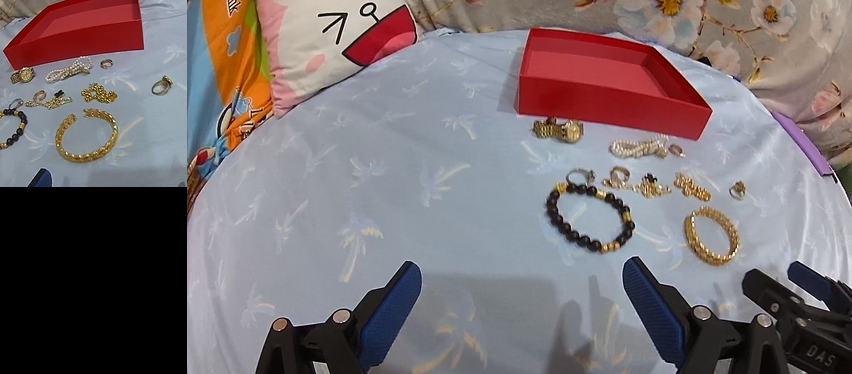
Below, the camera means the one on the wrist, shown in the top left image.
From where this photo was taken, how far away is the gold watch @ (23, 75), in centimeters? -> ~27 cm
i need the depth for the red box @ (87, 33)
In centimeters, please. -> ~25 cm
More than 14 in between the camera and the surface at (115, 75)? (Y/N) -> N
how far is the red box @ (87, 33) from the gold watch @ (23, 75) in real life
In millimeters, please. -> ~117 mm
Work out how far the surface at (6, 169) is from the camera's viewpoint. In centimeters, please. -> ~16 cm
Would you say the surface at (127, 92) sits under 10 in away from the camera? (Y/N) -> Y
